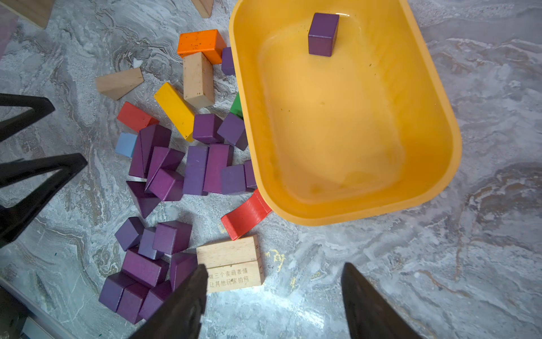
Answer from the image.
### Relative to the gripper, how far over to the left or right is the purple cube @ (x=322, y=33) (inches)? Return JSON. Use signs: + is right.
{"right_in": 2.2}

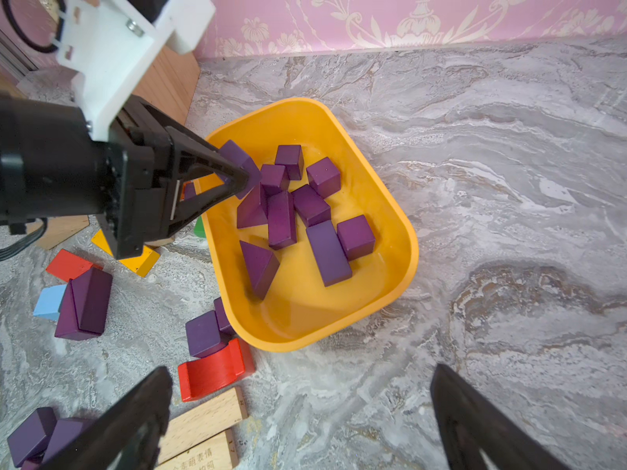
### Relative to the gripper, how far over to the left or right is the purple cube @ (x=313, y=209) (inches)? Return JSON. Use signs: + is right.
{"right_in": 0.6}

